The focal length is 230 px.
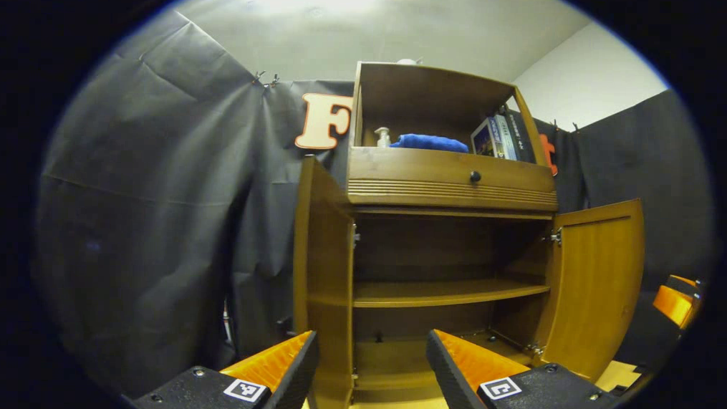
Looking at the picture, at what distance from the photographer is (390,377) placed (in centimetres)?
44.0

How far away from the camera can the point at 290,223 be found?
80.6 centimetres

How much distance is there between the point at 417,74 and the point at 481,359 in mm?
834

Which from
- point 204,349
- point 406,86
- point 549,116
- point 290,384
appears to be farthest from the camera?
point 549,116

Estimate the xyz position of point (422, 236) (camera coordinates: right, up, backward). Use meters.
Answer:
(0.214, -0.126, -0.796)

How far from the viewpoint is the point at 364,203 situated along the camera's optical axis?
459mm

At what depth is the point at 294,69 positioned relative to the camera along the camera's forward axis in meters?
1.734

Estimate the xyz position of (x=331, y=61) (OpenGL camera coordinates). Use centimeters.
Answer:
(-30.6, 150.5, -171.7)

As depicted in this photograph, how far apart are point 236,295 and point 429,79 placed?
1052 millimetres

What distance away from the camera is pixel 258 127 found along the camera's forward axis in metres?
0.811

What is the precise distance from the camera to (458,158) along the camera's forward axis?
1.595 feet

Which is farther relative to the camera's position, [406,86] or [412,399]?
[406,86]

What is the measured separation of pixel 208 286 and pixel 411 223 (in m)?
0.719

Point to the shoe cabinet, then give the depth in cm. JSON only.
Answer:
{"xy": [448, 182], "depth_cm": 46.7}

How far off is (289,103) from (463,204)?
0.872m

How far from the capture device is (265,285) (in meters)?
0.710

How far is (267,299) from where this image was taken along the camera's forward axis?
2.307ft

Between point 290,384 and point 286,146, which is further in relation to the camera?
point 286,146
